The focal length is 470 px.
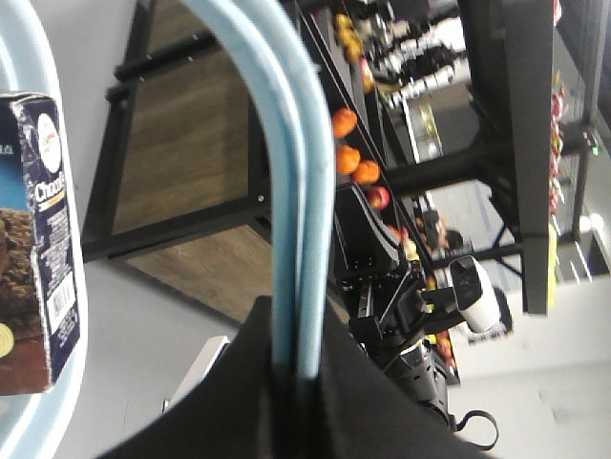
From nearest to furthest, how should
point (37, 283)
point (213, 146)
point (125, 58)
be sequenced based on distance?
point (37, 283), point (213, 146), point (125, 58)

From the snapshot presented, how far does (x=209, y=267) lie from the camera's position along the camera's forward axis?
1.291m

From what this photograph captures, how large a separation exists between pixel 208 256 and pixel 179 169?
0.264 metres

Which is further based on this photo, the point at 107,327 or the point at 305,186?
the point at 107,327

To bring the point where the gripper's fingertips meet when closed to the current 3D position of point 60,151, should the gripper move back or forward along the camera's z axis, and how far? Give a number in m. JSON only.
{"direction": "forward", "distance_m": 0.080}

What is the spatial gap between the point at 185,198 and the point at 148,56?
69.6cm

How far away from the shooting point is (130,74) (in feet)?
5.508

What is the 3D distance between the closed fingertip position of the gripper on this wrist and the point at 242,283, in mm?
1288

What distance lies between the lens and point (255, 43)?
0.079 metres

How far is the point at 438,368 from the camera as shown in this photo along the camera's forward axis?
0.433 metres

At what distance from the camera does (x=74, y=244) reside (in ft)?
0.721

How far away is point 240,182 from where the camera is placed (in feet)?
3.934

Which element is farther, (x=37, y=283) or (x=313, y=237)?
(x=37, y=283)

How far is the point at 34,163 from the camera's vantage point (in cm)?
18.4

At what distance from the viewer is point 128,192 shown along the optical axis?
137.2 centimetres

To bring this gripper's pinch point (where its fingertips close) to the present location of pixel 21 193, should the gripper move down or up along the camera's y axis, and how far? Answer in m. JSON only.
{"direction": "up", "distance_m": 0.036}

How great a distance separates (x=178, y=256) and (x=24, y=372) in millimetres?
1068

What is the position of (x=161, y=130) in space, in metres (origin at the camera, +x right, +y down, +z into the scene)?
(-0.399, -0.240, 1.434)

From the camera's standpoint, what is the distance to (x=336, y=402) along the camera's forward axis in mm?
77

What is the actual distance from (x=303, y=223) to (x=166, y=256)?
121.5cm

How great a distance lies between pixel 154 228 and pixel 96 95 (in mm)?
691

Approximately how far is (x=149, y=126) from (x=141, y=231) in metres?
0.396

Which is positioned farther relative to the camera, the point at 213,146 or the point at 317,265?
the point at 213,146

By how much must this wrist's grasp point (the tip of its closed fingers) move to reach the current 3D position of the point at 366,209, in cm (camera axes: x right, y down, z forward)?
(5.7, -3.0, 25.3)

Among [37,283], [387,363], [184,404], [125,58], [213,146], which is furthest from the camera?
[125,58]

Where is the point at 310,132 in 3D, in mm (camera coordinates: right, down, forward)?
(3, -13, 82)

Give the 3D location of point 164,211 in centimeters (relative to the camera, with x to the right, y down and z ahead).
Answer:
(-34.6, 0.6, 126.9)
